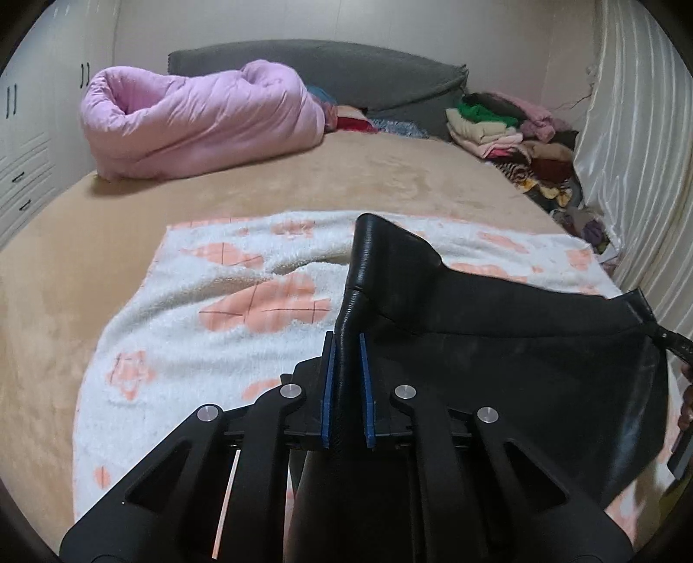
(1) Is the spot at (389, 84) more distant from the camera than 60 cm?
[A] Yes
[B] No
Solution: [A]
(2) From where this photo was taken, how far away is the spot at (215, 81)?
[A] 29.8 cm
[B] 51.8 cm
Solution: [B]
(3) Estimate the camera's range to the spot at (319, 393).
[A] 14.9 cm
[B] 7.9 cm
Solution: [B]
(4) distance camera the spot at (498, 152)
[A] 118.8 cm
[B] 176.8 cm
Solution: [A]
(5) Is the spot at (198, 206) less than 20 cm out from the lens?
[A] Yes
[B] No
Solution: [B]
